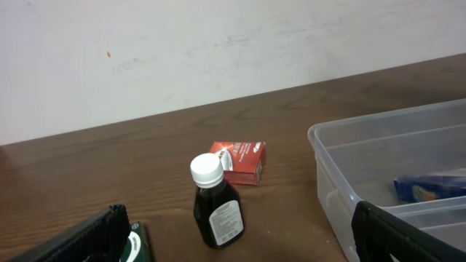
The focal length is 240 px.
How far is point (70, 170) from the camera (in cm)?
45.4
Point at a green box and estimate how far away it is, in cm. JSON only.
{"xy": [135, 244], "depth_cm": 26.0}
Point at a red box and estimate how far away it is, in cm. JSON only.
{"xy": [239, 161], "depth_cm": 34.2}
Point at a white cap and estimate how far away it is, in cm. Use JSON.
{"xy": [207, 169], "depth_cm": 21.7}
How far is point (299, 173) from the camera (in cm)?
34.8
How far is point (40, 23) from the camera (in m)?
0.48
